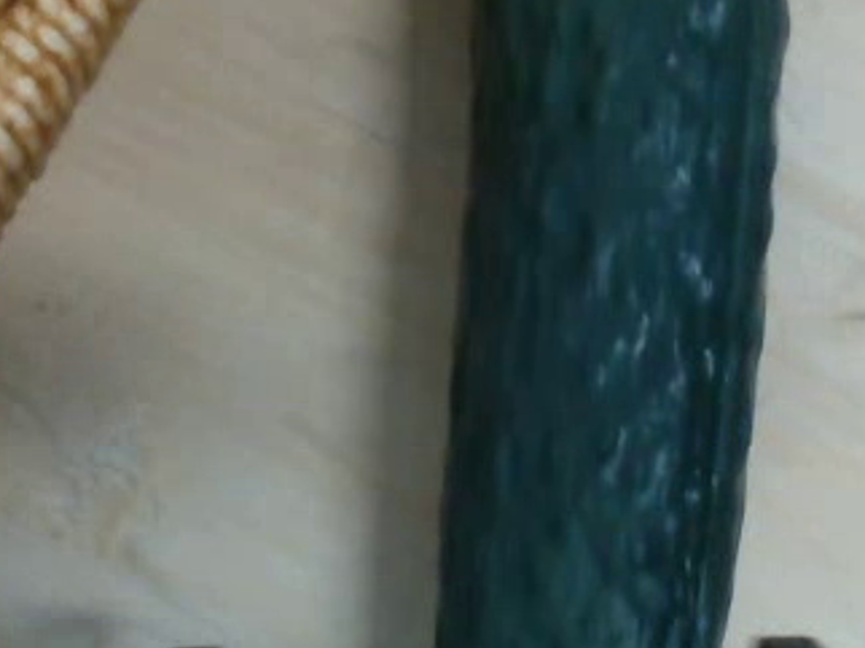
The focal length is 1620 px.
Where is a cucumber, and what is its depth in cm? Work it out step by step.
Pixel: (632, 20)
Edges: (453, 417), (748, 433)
Span in the image = √((748 - 453)² + (433 - 417)²) = 295 px
Real span ≈ 3.5 cm
Distance from the camera = focal length × real span / span in the image = 1620 × 3.5 / 295 = 19.2 cm
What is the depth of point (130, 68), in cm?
23.7
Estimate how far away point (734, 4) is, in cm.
19.7
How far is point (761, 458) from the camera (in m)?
0.229
